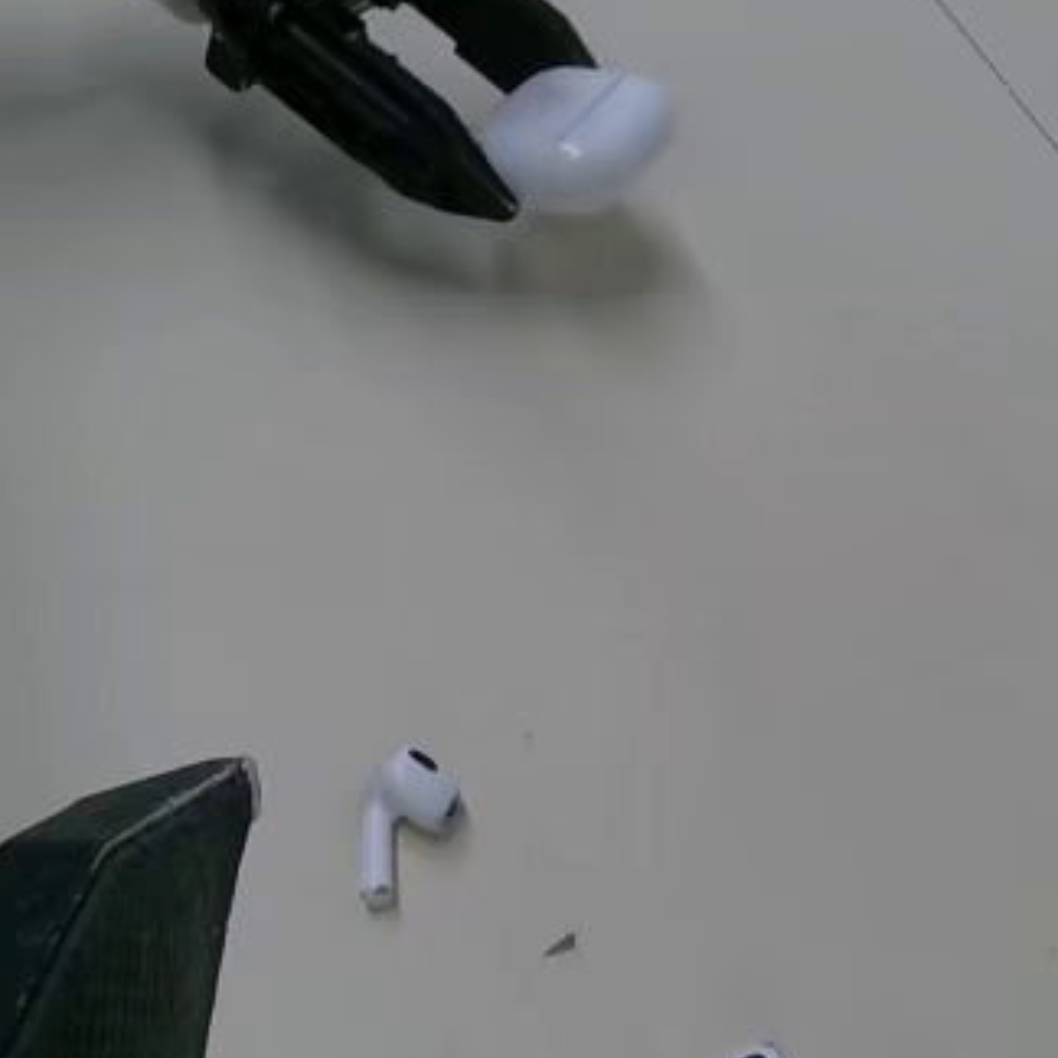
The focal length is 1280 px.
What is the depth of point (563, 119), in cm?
31.2
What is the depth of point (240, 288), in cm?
32.0
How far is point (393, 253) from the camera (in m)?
0.33
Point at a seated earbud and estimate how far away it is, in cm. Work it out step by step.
Location: (573, 135)
Endpoints: (517, 192), (632, 77)
Size in the image = sqrt((632 - 517)^2 + (192 - 77)^2) = 163 px
Physical size ≈ 4.1 cm
Depth = focal length * physical size / size in the image = 1280 * 4.1 / 163 = 32.2 cm
